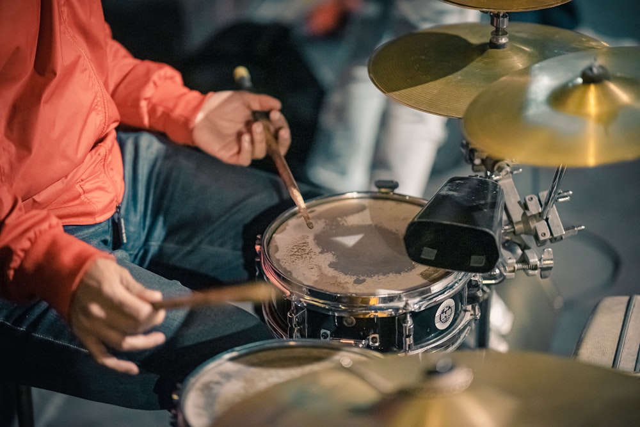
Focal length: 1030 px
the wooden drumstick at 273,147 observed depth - 1.641 m
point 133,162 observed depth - 1.628 m
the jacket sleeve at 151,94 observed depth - 1.671 m
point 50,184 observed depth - 1.417 m
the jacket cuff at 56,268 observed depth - 1.306 m
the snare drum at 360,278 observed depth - 1.391 m
